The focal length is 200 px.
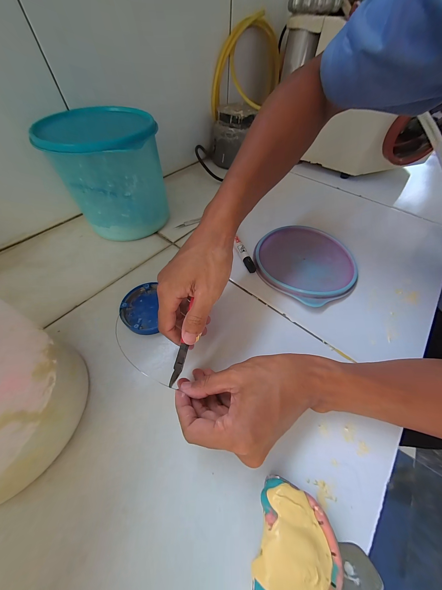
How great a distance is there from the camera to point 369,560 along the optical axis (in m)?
0.159

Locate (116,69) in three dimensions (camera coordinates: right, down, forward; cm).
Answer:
(-33.0, -70.8, 63.2)

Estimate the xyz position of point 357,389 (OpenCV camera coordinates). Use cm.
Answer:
(12.1, 8.4, 17.8)

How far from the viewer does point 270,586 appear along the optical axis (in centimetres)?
14.1

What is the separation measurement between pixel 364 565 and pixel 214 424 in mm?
160

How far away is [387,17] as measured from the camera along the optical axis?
0.544 ft

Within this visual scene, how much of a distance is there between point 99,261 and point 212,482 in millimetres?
343

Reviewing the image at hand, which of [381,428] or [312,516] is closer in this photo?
[312,516]

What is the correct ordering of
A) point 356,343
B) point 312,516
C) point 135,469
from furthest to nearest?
point 356,343 > point 135,469 > point 312,516

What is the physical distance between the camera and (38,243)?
366mm

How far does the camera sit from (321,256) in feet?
1.146

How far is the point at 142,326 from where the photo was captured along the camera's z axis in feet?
0.887

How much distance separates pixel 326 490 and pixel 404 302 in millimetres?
273

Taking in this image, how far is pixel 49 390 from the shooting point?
0.166 meters

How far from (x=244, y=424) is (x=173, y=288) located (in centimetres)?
13.1

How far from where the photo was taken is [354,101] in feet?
0.737

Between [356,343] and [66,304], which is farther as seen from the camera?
[66,304]

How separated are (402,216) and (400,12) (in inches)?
15.22

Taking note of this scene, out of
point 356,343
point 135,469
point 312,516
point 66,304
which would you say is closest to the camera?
point 312,516

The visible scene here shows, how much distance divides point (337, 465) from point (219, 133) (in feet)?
2.130

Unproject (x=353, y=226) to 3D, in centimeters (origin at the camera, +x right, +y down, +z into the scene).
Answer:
(31.2, -16.2, 47.2)

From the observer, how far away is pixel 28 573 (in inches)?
5.98

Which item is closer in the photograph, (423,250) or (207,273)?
(207,273)
